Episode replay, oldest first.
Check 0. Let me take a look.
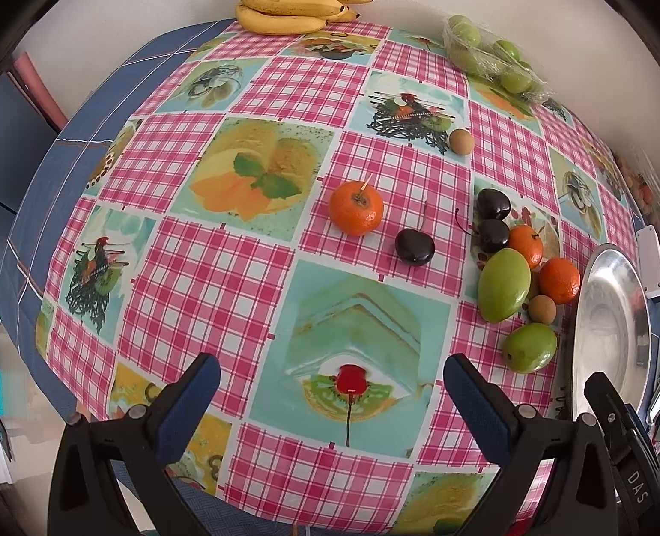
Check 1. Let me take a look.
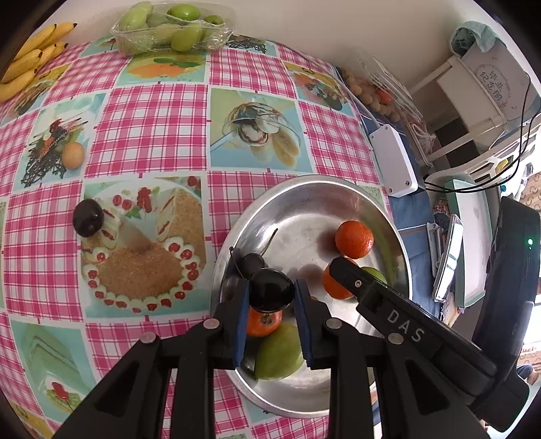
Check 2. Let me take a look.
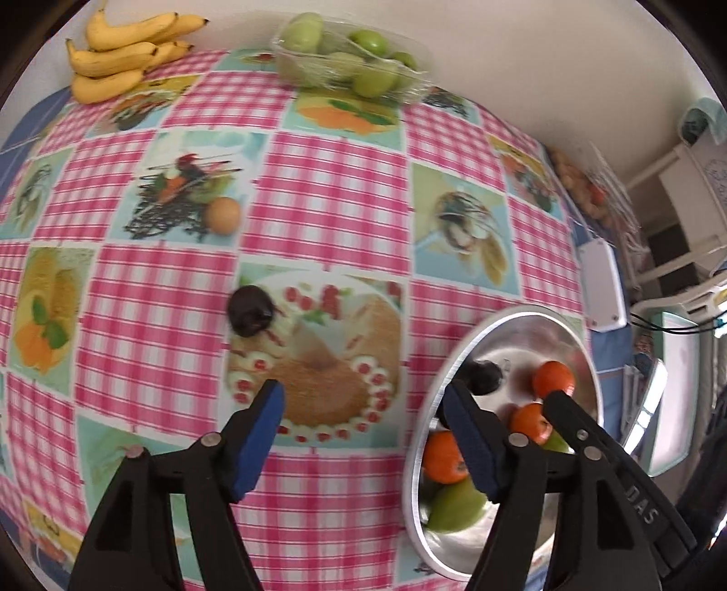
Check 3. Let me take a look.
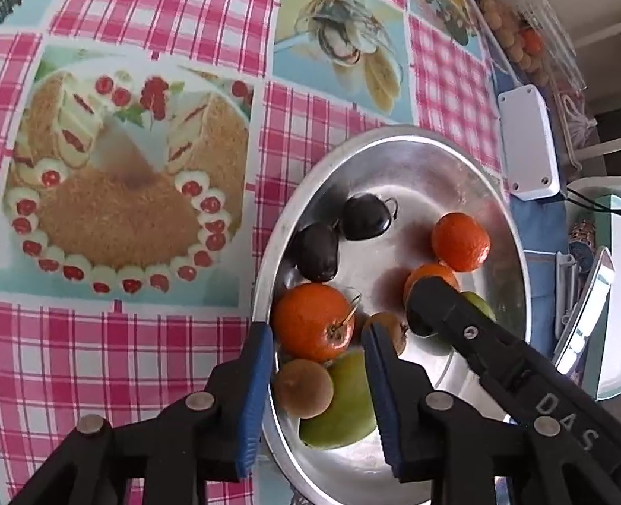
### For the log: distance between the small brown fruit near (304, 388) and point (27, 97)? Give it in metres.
0.178

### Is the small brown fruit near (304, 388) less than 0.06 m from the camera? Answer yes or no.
no

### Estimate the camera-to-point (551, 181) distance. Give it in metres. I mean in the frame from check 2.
0.320

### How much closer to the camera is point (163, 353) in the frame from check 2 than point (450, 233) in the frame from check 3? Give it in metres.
0.075

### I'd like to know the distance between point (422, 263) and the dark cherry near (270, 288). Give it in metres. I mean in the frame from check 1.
0.323

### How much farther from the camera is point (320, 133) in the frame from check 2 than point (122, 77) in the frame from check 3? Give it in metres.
0.073

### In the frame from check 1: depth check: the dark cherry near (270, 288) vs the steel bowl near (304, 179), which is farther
steel bowl

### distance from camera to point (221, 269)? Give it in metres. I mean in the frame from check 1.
0.134

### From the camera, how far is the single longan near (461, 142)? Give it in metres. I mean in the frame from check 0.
0.200

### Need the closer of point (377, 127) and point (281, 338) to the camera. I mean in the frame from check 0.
point (281, 338)

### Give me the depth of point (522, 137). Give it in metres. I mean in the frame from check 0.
0.232

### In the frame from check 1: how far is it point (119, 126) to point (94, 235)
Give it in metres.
0.113

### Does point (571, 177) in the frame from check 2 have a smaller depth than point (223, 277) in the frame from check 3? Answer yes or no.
no

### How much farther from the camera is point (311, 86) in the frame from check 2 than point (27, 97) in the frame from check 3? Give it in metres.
0.104

